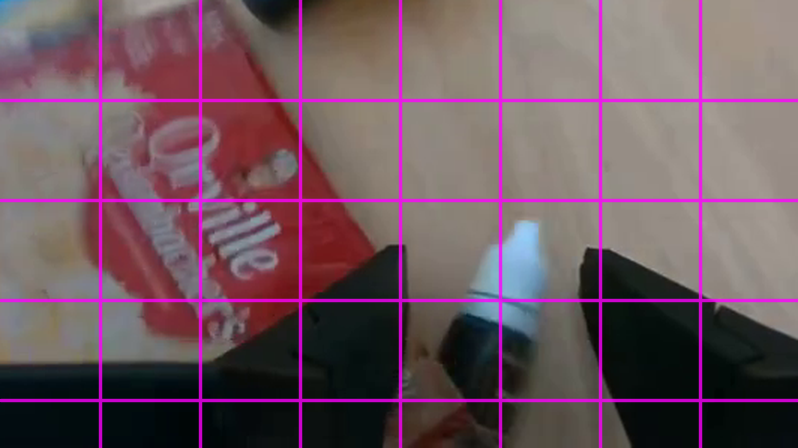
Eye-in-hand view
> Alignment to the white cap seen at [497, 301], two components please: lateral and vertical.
0.0 in right, 0.2 in down
